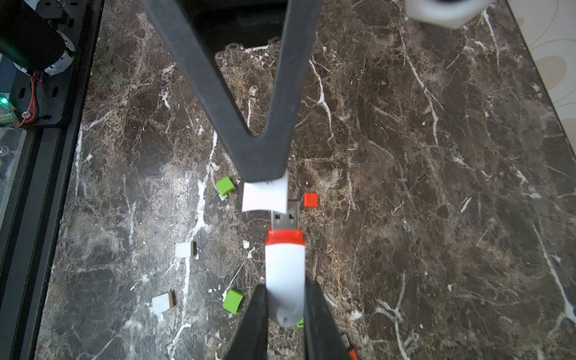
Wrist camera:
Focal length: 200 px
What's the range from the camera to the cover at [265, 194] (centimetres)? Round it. ~8 centimetres
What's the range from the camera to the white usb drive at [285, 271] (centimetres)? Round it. ~9 centimetres
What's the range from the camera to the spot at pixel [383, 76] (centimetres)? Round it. ~32 centimetres
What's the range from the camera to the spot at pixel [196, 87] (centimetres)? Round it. ~7 centimetres
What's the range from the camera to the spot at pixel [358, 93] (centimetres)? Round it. ~31 centimetres
